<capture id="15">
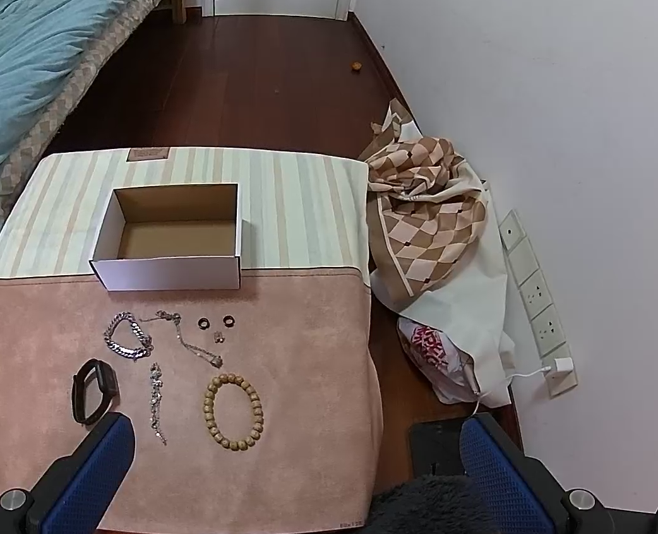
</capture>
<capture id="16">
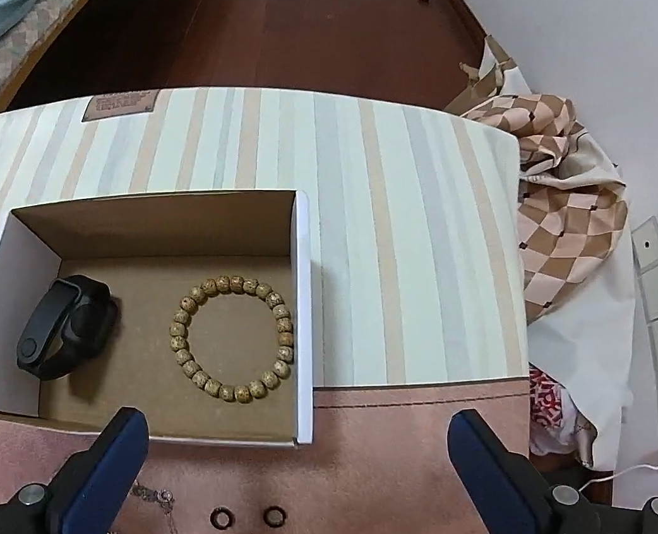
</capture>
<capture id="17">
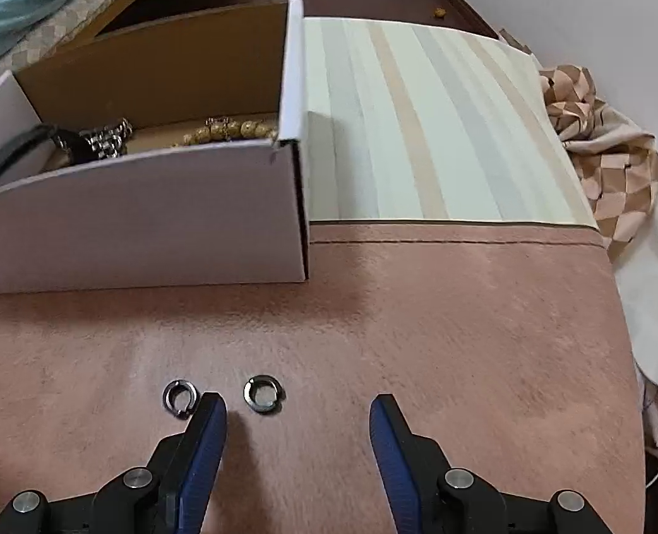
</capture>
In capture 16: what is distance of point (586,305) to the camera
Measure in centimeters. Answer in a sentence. The distance from the camera to point (586,305) is 57.8cm.
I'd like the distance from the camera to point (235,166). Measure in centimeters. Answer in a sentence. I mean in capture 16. The distance from the camera to point (235,166) comes out to 27.9cm.
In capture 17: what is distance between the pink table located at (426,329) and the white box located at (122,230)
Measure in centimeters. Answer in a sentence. The Euclidean distance from the pink table located at (426,329) to the white box located at (122,230) measures 11.5cm.
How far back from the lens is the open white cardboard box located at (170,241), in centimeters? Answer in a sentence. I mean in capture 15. The image puts the open white cardboard box located at (170,241) at a depth of 50.4cm.
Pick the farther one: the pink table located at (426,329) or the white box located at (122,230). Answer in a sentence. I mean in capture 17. Between the pink table located at (426,329) and the white box located at (122,230), the more distant from the lens is the pink table.
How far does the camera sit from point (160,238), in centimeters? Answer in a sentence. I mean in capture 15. Point (160,238) appears at a camera distance of 50.3cm.
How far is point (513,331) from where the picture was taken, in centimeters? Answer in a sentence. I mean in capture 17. Point (513,331) lies at roughly 14.2cm from the camera.
